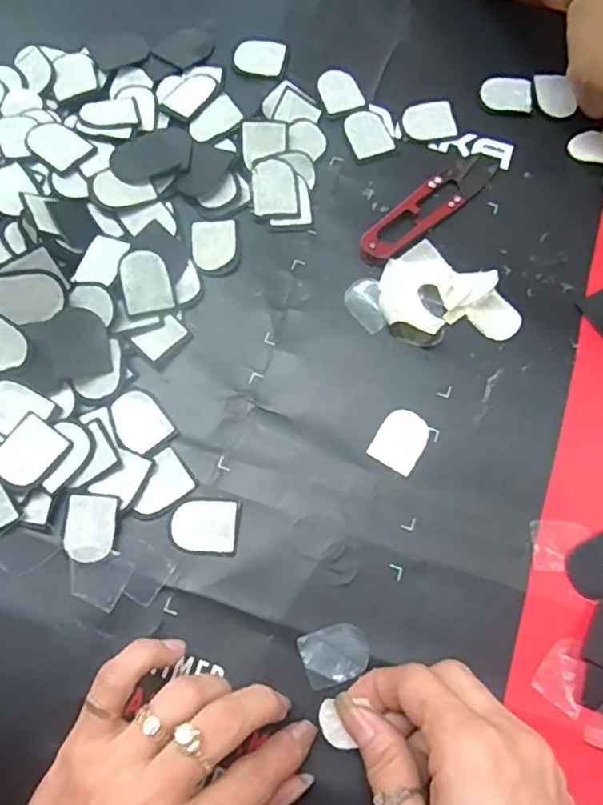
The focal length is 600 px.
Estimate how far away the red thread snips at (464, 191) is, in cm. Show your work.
Endpoints: (360, 257), (491, 159)
Real size ≈ 9.2 cm
Apparent size = sqrt((491 - 360)^2 + (257 - 159)^2) = 164 px
Distance = focal length * real size / apparent size = 600 * 9.2 / 164 = 33.7 cm
